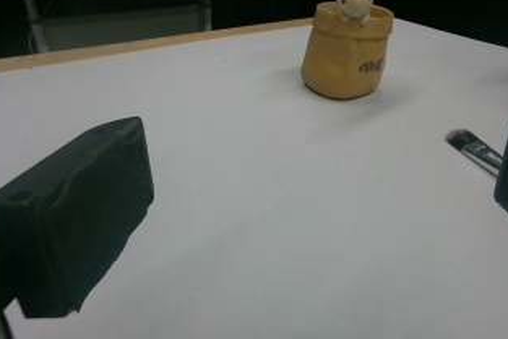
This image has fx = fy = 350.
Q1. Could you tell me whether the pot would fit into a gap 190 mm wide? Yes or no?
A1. Yes.

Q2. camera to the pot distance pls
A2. 320 mm.

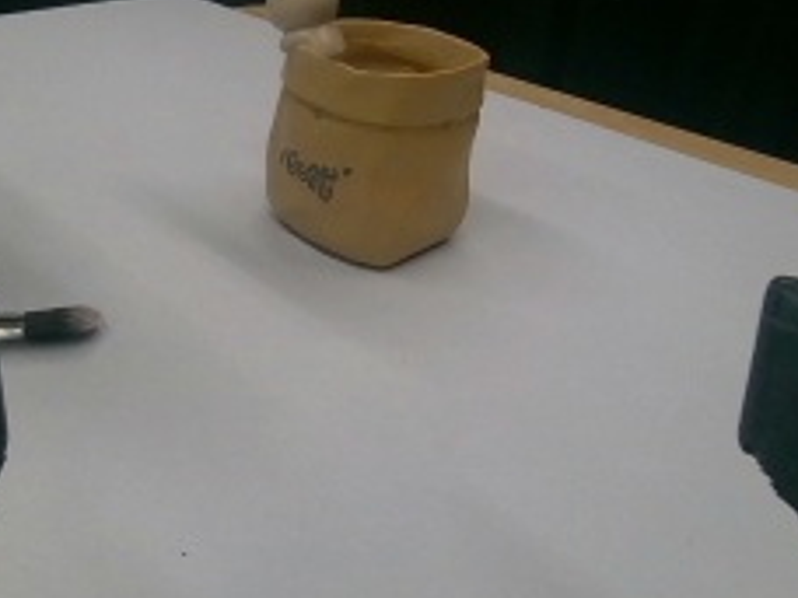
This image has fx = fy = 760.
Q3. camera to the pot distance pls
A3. 273 mm.

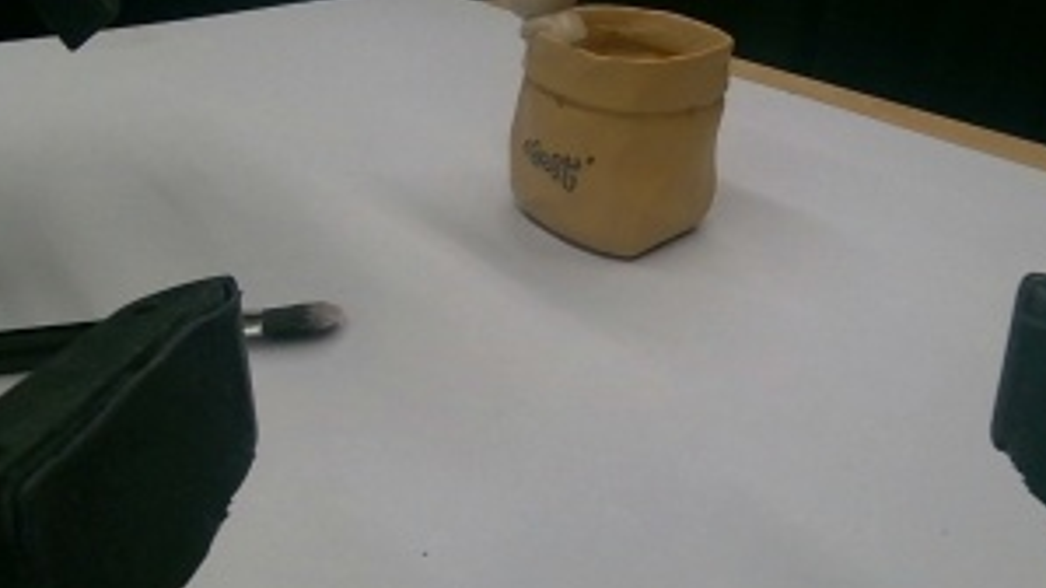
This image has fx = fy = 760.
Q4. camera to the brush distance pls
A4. 242 mm.

